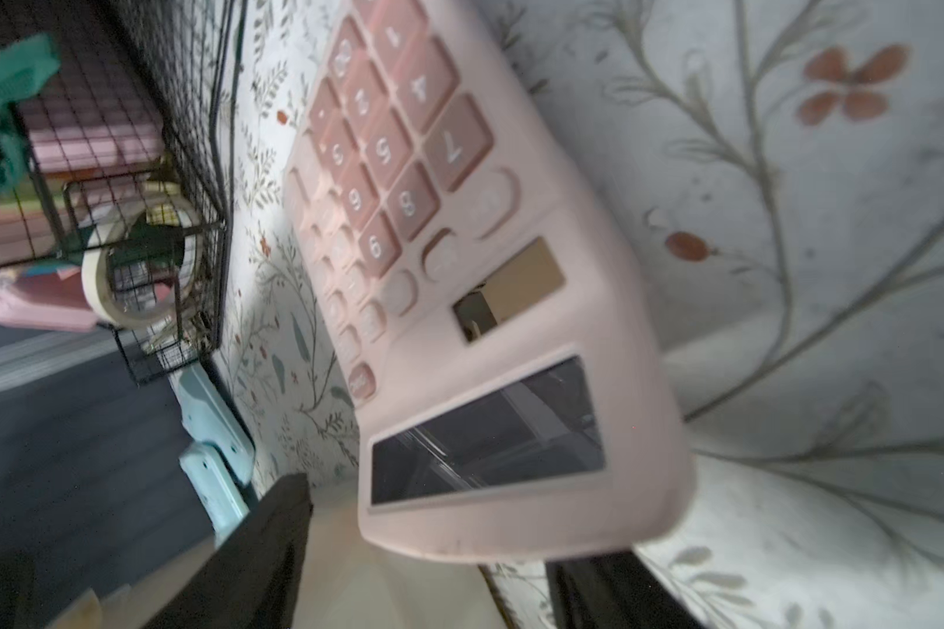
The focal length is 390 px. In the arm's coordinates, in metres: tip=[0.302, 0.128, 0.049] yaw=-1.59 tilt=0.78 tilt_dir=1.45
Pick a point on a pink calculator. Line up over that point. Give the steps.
Pink calculator: at (469, 260)
Spot straight below the gripper: (528, 401)
Gap right in the picture ≈ -0.002 m
Gap up in the picture ≈ 0.053 m
Picture right, in the arm's axes = (cos(yaw), sin(yaw)) = (cos(-1.59), sin(-1.59)) = (-0.019, -1.000)
Picture up, in the arm's axes = (-sin(yaw), cos(yaw)) = (1.000, -0.019)
Move = gap right · picture right + gap up · picture up = -0.002 · (-0.019, -1.000) + 0.053 · (1.000, -0.019) = (0.053, 0.001) m
Target = tip + move = (0.302, 0.128) + (0.053, 0.001) = (0.355, 0.129) m
Length of the move = √(0.053² + 0.001²) = 0.053 m
Lined up to begin with (within 0.02 m)? 0.053 ≥ 0.02, so no
